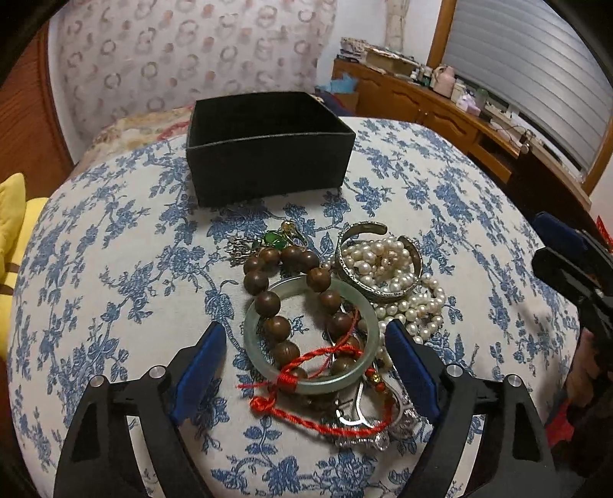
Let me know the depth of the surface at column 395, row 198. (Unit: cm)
About 21.2 cm from the camera.
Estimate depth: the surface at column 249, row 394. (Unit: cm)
The camera is 10.6 cm from the surface at column 249, row 394.
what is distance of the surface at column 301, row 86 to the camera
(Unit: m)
1.707 m, roughly.
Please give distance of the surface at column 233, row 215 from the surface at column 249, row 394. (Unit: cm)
Looks like 12.8 cm.
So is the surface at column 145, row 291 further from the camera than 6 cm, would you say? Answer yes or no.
yes
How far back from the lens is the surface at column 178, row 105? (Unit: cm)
Looks like 141.5 cm.
